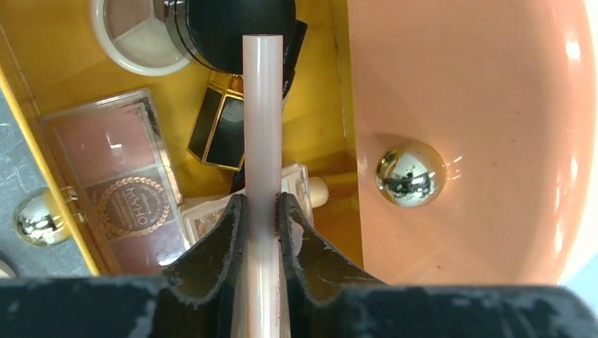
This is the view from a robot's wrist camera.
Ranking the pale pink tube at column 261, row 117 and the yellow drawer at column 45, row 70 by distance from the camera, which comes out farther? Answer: yellow drawer
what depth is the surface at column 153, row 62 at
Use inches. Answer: 6.6
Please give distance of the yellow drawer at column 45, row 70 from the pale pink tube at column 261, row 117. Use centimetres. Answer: 9.8
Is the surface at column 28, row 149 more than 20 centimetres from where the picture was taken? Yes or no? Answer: yes
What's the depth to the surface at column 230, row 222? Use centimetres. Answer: 11.1
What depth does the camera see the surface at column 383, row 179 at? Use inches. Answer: 5.5
